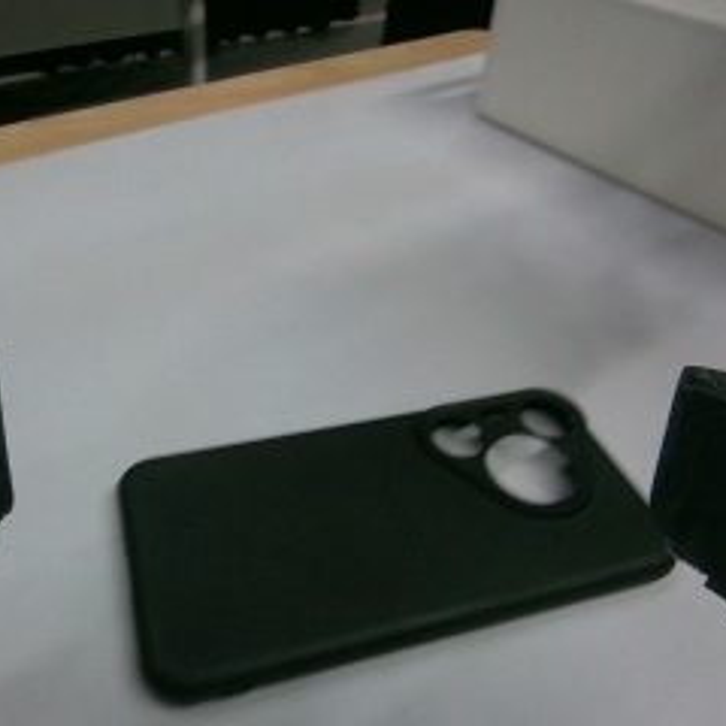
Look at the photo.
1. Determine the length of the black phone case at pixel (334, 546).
Approx. 0.160 meters
